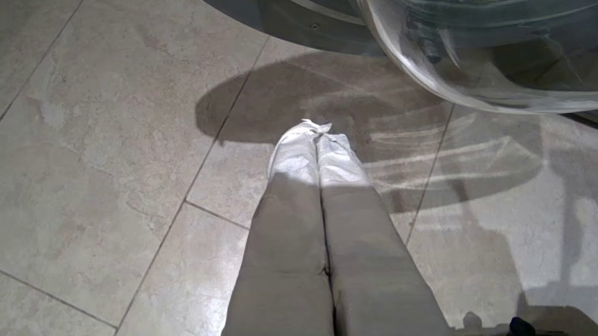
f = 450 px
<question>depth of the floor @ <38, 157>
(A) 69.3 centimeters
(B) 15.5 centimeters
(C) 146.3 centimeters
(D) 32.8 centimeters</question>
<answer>A</answer>
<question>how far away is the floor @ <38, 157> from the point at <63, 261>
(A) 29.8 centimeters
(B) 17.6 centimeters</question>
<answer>B</answer>
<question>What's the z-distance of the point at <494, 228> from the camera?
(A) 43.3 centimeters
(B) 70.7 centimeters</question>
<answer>B</answer>
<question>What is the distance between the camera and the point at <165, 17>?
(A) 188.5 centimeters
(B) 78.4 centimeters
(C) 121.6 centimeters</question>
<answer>B</answer>
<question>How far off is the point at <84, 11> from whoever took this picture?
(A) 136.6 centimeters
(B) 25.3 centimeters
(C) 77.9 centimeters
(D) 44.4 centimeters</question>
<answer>C</answer>
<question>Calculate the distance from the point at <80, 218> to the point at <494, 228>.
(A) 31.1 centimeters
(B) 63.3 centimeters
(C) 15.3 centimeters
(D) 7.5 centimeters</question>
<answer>B</answer>
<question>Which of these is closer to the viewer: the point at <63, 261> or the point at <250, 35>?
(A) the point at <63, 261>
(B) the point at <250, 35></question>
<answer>A</answer>
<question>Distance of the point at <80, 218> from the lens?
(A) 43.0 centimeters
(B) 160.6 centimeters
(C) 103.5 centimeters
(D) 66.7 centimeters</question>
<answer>D</answer>
